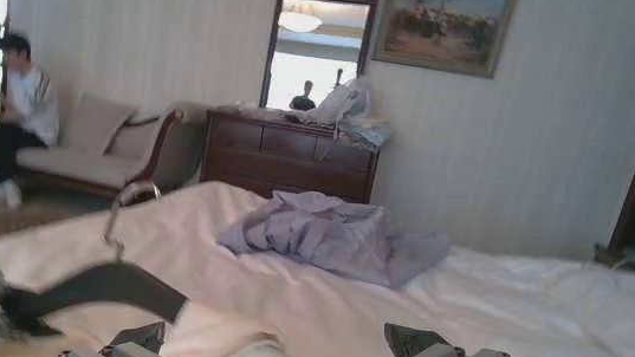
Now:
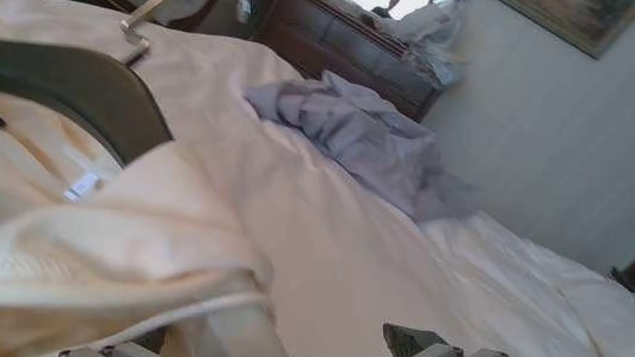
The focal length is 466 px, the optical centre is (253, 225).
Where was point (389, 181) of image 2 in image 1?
[360, 264]
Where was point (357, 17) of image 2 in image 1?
[283, 119]
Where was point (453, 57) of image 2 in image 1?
[376, 120]
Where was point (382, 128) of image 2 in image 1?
[337, 222]
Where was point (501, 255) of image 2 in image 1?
[482, 284]
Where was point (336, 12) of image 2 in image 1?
[263, 122]
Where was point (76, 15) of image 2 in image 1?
[66, 236]
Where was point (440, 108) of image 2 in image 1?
[384, 163]
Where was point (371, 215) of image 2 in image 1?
[356, 302]
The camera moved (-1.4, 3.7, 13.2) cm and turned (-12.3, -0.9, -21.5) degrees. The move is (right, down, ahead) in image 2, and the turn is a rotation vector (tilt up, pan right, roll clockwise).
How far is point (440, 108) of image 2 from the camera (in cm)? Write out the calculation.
In image 1: (384, 163)
Lens distortion: small
With the camera's turn undone = (384, 163) rotated by (12.3, 0.9, 21.5) degrees = (431, 116)
Parallax in x = 431 - 440 = -9 px, too small to triangulate
Estimated depth ≈ 302.9 cm
